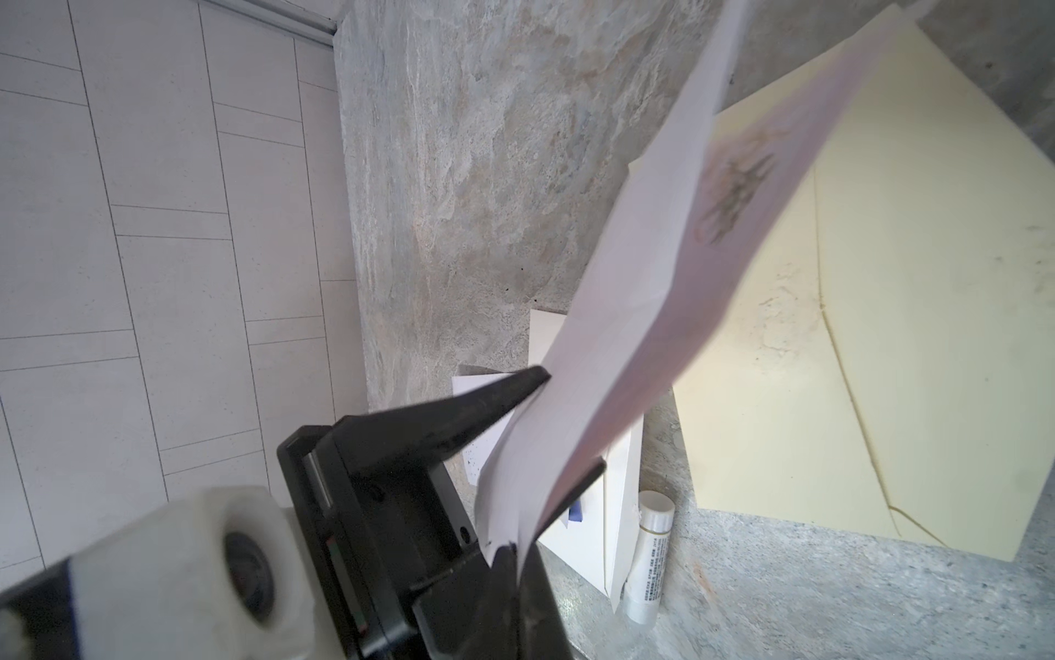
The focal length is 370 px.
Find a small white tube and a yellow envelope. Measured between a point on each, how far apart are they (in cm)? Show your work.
Small white tube: at (643, 587), depth ≈ 27.0 cm
Yellow envelope: at (866, 392), depth ≈ 17.9 cm
Gap across the image ≈ 16.0 cm
Depth gap = 27.0 − 17.9 = 9.1 cm
Total distance = √(gap across the image² + depth gap²) = √(16.0² + 9.1²) = 18.4 cm
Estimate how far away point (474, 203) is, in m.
0.387
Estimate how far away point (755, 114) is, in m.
0.198
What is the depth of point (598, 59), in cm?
26.2
